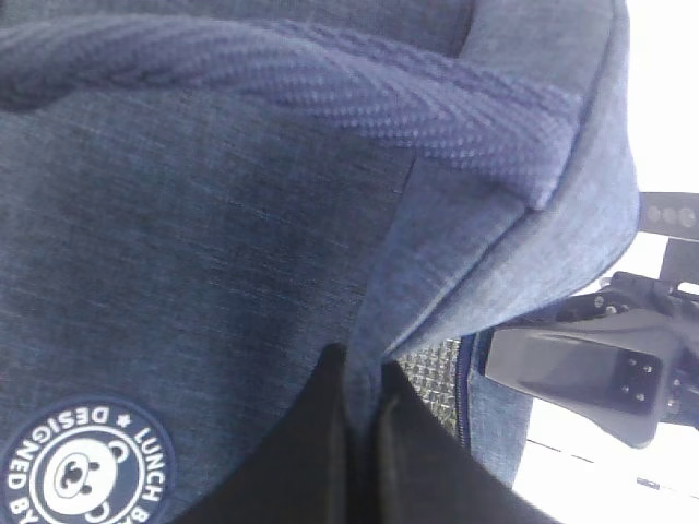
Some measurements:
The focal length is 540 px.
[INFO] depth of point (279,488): 6.8 centimeters
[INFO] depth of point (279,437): 8.2 centimeters
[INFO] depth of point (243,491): 6.7 centimeters
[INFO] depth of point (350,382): 10.0 centimeters
